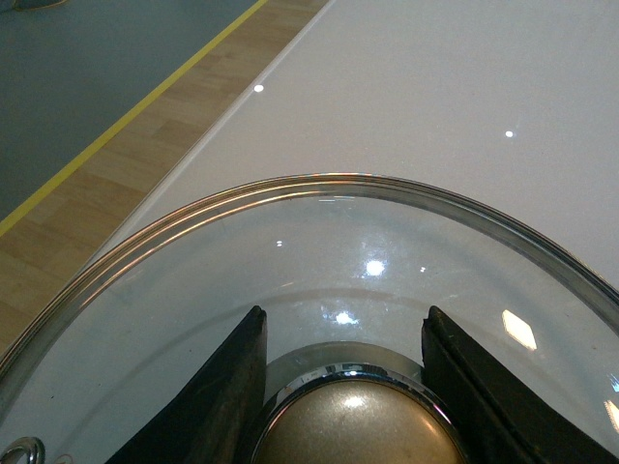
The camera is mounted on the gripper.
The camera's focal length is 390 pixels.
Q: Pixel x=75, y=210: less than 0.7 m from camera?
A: No.
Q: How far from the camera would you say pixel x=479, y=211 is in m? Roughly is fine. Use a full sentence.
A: From the viewpoint of this photo, pixel x=479, y=211 is 0.16 m away.
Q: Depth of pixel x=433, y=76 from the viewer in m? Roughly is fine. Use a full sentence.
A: From the viewpoint of this photo, pixel x=433, y=76 is 0.31 m away.
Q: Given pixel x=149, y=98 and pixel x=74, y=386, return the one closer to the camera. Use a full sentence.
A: Looking at pixel x=149, y=98 and pixel x=74, y=386, what sits nearer the lens is pixel x=74, y=386.
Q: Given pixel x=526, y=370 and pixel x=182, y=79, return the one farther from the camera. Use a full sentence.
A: Of pixel x=526, y=370 and pixel x=182, y=79, the one farther from the camera is pixel x=182, y=79.
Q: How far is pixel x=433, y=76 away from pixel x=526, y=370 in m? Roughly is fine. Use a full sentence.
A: The actual distance between pixel x=433, y=76 and pixel x=526, y=370 is close to 0.24 m.
